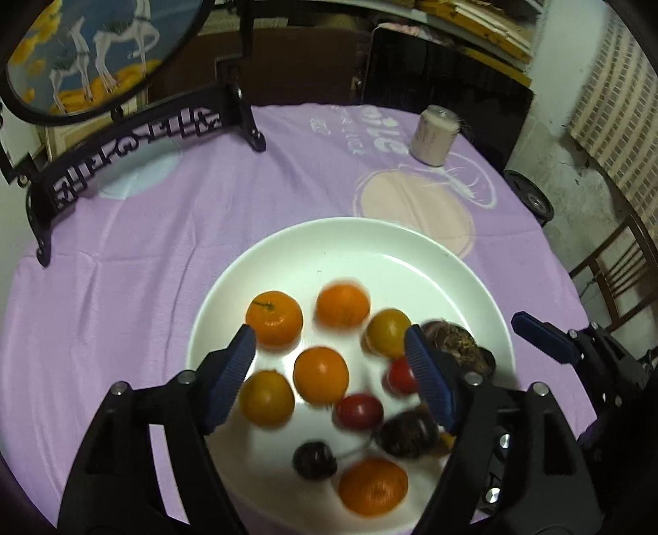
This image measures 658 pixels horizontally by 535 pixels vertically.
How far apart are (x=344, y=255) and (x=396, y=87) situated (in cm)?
249.8

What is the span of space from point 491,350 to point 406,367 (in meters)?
0.094

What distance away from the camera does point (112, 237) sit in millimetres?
219

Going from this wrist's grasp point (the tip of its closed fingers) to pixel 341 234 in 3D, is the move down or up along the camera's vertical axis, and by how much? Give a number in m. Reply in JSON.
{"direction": "up", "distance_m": 0.059}

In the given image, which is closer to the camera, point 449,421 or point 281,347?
point 449,421

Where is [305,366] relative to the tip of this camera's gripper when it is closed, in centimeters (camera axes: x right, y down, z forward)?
(-1.4, 3.1, 1.9)

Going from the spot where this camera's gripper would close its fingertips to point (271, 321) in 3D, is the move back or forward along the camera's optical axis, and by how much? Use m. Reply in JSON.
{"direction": "forward", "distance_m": 0.026}

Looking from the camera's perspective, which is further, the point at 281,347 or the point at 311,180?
the point at 311,180

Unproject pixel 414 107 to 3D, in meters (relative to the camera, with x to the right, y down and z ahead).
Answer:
(0.765, -1.375, 1.871)

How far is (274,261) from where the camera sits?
20.1 centimetres

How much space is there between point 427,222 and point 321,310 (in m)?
0.181

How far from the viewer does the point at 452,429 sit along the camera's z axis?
0.062m

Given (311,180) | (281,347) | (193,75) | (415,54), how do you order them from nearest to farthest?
(281,347) → (311,180) → (193,75) → (415,54)

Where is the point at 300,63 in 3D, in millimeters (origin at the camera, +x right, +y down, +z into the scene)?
(-111, -757, 747)

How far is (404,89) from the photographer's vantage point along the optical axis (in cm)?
190.7

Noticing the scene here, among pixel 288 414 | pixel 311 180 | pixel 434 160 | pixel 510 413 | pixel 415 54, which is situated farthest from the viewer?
pixel 415 54

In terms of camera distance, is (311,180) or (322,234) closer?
(322,234)

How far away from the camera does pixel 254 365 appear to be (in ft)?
0.553

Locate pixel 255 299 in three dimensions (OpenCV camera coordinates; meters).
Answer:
(-0.049, 0.026, 0.163)

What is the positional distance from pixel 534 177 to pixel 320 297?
1.586 m

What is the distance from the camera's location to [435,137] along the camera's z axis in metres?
0.325

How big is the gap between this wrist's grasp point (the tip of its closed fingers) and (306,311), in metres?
0.071

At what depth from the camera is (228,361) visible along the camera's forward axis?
85mm

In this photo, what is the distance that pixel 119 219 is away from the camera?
0.236m

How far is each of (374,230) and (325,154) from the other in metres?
0.175

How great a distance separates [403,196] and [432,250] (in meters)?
0.108

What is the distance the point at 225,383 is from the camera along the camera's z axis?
7.9cm
